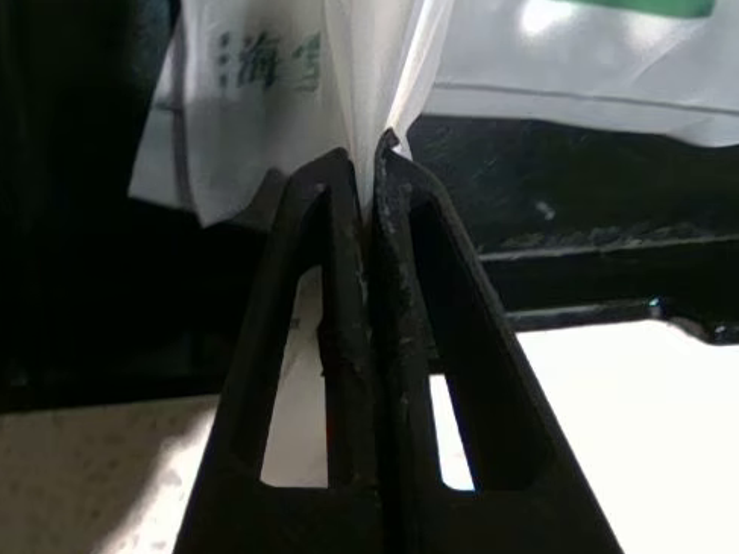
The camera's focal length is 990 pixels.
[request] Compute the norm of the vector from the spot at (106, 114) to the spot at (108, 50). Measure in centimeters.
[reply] About 1.2 centimeters.
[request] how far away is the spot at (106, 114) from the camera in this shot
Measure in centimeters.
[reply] About 18.7 centimeters.
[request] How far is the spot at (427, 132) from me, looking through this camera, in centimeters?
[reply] About 20.4 centimeters.
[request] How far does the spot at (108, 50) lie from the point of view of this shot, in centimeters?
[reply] About 18.4 centimeters.
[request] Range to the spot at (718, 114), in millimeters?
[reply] About 184 millimeters.
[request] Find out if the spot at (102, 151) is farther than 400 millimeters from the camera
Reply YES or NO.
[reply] NO.
